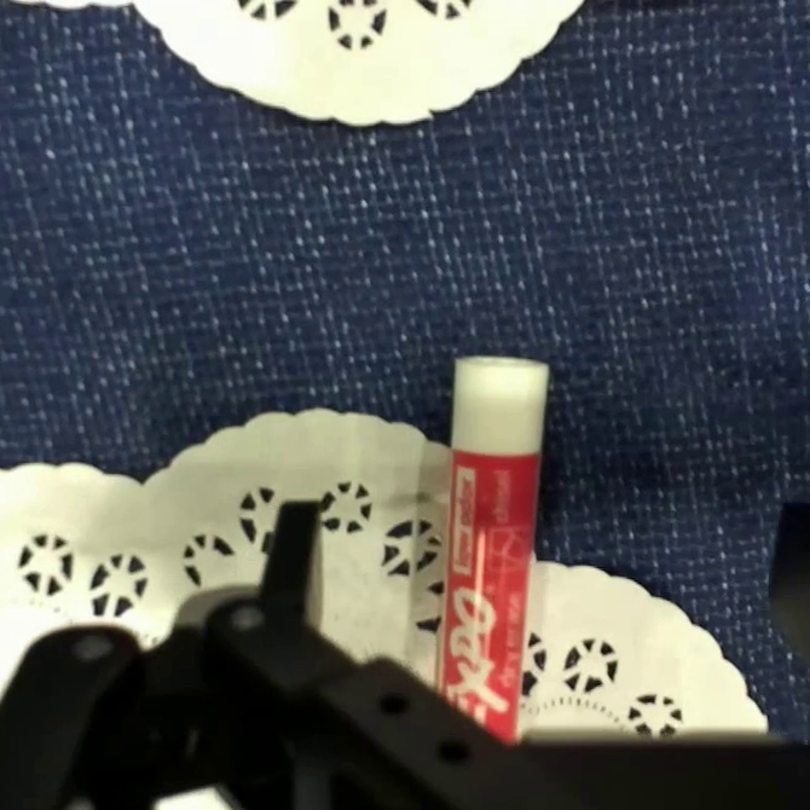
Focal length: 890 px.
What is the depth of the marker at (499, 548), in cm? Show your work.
True size ≈ 1.7 cm
Endpoints: (449, 545), (533, 551)
Apparent size = √((533 - 449)² + (551 - 545)²) = 84 px
Depth = focal length · true size / apparent size = 890 · 1.7 / 84 = 18.0 cm
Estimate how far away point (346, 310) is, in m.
0.181
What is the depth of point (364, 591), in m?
0.190
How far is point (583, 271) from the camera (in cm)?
18.0
